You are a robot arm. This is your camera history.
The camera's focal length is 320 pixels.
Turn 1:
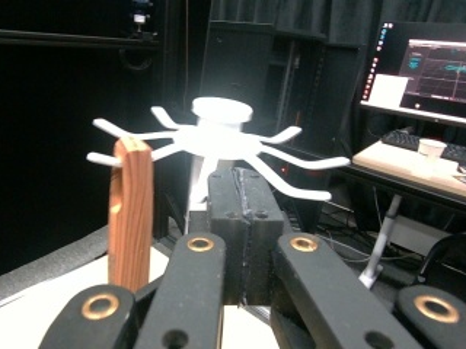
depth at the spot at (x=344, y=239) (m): 2.04
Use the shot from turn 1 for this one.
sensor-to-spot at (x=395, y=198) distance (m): 1.51
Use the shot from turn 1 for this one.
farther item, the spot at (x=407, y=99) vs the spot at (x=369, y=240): spot at (x=369, y=240)
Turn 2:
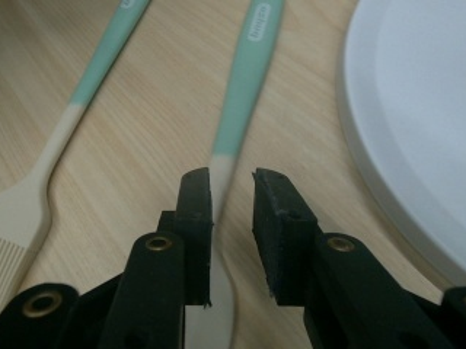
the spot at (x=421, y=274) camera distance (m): 0.12
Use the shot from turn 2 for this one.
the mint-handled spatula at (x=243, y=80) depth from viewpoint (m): 0.14
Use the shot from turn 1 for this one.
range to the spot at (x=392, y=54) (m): 1.41
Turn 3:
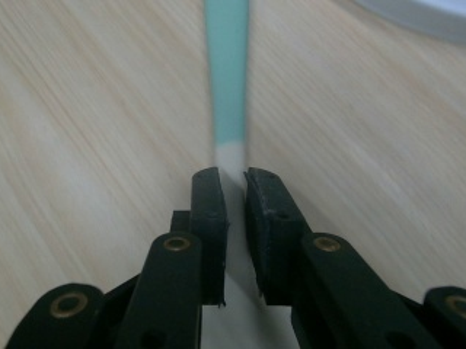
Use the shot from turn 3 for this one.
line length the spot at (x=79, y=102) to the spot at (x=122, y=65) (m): 0.02
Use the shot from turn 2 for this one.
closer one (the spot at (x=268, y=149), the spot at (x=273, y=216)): spot at (x=273, y=216)
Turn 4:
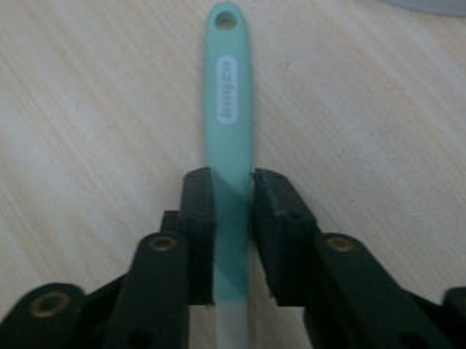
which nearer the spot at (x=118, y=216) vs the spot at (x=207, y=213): spot at (x=207, y=213)
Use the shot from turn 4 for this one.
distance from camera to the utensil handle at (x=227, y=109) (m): 0.11
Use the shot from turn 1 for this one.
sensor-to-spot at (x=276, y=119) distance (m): 2.06
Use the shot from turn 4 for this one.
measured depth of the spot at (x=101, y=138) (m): 0.12
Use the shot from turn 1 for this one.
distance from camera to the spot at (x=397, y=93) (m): 1.42
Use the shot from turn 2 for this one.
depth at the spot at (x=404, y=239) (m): 0.12
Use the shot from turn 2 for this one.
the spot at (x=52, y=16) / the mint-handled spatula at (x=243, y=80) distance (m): 0.13
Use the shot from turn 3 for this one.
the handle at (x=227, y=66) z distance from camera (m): 0.12
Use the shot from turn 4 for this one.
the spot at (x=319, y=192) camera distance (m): 0.12
